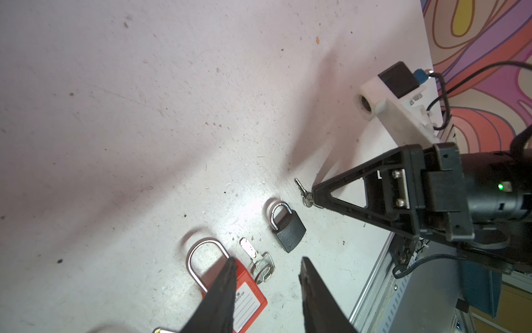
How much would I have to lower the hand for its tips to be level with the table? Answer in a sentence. The tool tip's height over the table is 3.2 inches.
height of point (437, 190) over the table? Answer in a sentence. Relative to the table, the height of point (437, 190) is 4.4 inches.
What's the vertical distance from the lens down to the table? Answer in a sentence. The camera is 6.2 inches above the table.
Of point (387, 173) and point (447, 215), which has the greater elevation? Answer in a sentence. The one that's higher is point (447, 215).
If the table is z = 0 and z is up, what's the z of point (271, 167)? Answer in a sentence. Relative to the table, the height of point (271, 167) is 0.0 inches.
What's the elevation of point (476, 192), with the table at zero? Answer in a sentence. Point (476, 192) is 4.9 inches above the table.
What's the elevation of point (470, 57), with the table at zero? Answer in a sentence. Measured up from the table, point (470, 57) is at 1.7 inches.
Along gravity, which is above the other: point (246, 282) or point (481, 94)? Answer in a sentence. The one that's higher is point (481, 94).
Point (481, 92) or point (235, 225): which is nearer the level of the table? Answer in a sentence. The one that's lower is point (235, 225).
